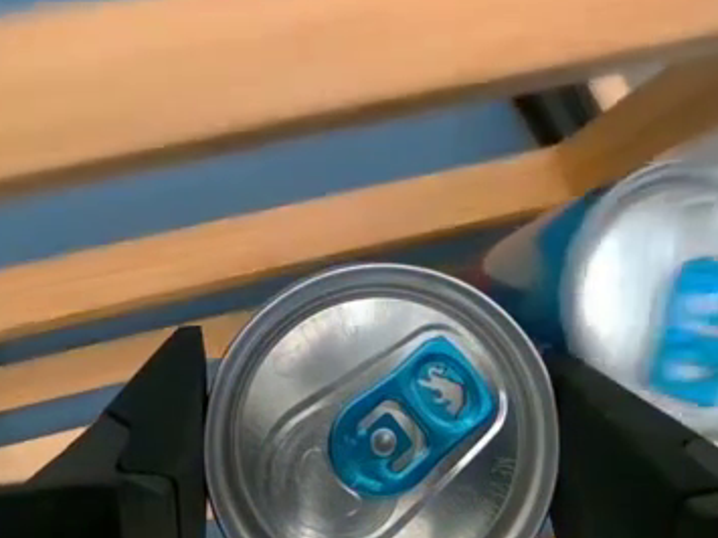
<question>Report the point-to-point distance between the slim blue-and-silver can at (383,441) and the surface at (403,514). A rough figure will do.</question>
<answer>11 millimetres</answer>
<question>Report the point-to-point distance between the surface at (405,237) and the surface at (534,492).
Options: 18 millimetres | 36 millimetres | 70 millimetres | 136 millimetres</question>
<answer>136 millimetres</answer>
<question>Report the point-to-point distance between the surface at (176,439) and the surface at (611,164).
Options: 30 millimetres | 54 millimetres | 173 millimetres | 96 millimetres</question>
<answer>173 millimetres</answer>
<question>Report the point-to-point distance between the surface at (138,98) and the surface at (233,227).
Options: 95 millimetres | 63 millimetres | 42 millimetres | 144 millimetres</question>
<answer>144 millimetres</answer>
